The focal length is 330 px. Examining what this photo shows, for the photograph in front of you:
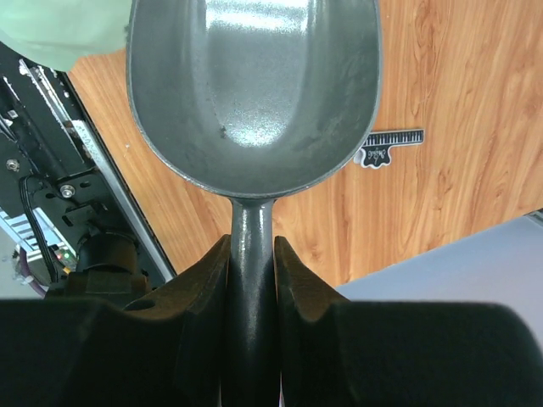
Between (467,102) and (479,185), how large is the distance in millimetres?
174

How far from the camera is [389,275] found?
24.52 inches

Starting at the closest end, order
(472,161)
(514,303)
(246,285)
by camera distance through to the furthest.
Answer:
1. (246,285)
2. (472,161)
3. (514,303)

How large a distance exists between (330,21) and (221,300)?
0.112m

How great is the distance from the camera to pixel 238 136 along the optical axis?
13.6cm

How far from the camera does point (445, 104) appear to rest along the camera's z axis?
0.428m

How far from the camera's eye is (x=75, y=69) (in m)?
0.287

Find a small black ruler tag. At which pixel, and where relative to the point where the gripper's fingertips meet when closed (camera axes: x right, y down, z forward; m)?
[385, 151], offset (0.156, -0.084, 0.274)

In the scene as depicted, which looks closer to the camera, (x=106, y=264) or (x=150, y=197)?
(x=106, y=264)

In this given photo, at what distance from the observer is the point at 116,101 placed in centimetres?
31.1

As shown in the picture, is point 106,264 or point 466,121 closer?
point 106,264

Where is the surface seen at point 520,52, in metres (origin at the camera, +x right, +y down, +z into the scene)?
(0.320, -0.190, 0.415)

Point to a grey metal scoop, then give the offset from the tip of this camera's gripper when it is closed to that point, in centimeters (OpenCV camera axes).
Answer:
(254, 86), offset (0.1, -6.7, -1.2)

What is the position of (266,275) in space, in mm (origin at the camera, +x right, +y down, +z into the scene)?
(-1, 22, 98)

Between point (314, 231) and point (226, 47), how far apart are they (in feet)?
1.248

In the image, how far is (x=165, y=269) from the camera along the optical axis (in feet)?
1.457

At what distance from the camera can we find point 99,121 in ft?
1.040

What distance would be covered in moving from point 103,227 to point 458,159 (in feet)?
1.637

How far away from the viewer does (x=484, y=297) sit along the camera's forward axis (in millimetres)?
571
